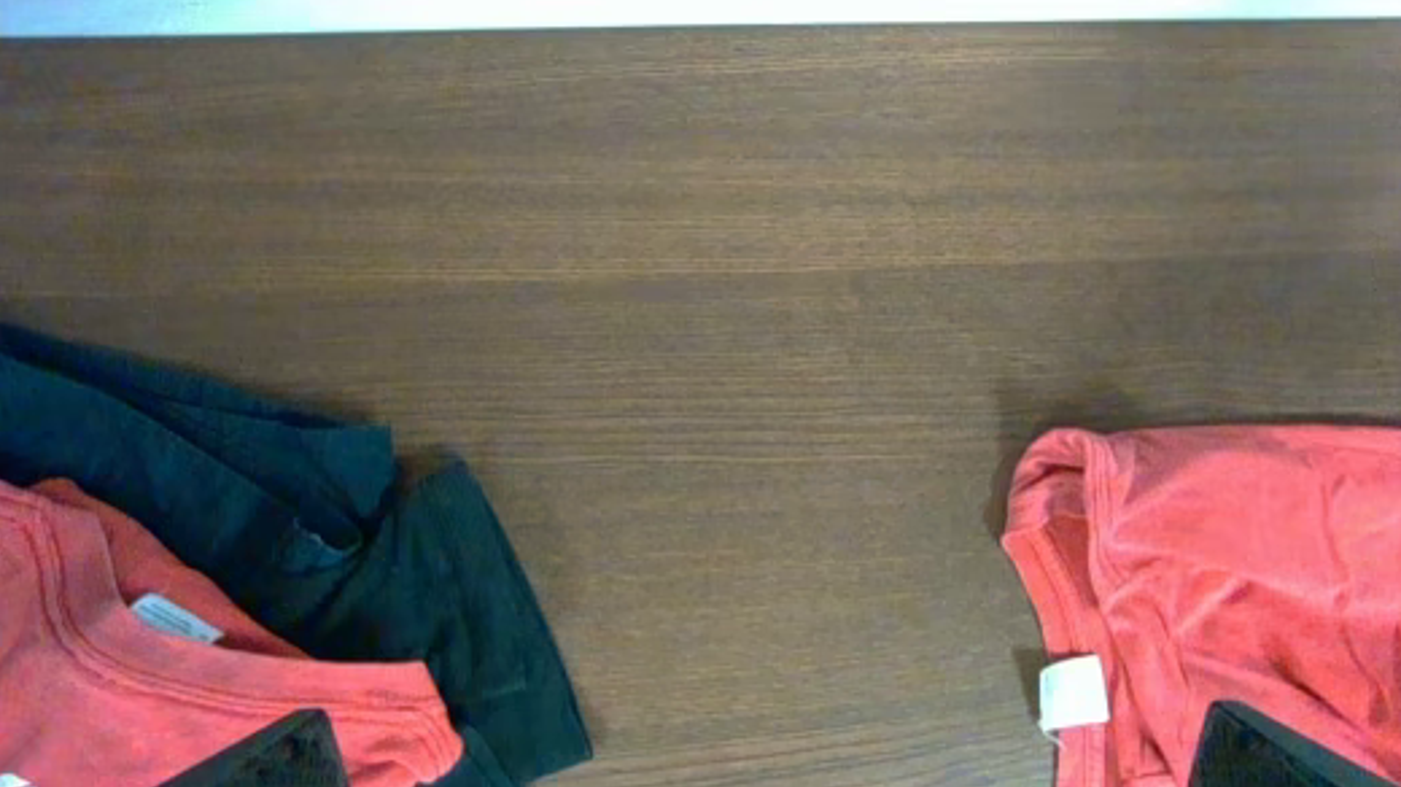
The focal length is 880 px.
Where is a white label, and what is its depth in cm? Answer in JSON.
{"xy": [1070, 685], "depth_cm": 43.5}
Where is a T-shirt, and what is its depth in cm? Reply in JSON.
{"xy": [82, 696], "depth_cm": 31.2}
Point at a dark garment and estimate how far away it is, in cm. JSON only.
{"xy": [381, 578], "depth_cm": 40.1}
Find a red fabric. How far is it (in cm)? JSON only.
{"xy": [1361, 578], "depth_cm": 46.4}
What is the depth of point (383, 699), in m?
0.35
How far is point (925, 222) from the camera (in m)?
0.48
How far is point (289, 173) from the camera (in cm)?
46.5
